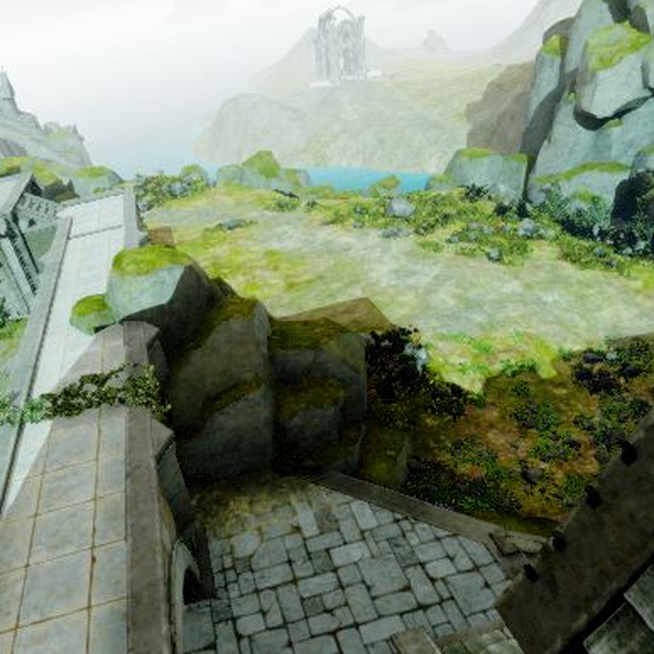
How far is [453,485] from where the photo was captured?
724 inches

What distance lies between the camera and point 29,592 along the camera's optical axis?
360 inches

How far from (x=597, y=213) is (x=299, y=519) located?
26603 millimetres

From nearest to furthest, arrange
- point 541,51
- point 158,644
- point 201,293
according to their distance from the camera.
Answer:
1. point 158,644
2. point 201,293
3. point 541,51

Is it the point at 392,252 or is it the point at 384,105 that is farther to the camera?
the point at 384,105

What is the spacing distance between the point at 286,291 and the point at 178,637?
20.8 m

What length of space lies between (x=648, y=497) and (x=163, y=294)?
14.7 m

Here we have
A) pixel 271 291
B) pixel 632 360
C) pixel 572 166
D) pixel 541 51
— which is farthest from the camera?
pixel 541 51

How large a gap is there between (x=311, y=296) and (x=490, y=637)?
1997 cm

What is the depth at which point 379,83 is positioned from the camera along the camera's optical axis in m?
81.2

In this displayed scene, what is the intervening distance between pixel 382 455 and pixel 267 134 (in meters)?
67.9

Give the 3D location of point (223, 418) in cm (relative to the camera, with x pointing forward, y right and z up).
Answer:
(1681, -335, -291)

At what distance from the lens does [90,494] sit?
11.1 metres

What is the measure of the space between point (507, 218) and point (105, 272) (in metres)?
22.5

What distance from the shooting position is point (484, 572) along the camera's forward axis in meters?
14.4

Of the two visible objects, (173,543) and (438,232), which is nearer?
(173,543)

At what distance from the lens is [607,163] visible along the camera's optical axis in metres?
33.5

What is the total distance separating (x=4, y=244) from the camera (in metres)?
26.3

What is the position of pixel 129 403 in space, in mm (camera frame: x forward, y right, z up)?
(13161, -5096, -1946)

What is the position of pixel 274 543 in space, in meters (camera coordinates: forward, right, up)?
(15.43, -1.59, -6.30)

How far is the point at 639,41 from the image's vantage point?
30.5 m

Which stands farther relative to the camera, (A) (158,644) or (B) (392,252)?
(B) (392,252)

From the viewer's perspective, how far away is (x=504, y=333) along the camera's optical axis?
24.6 metres
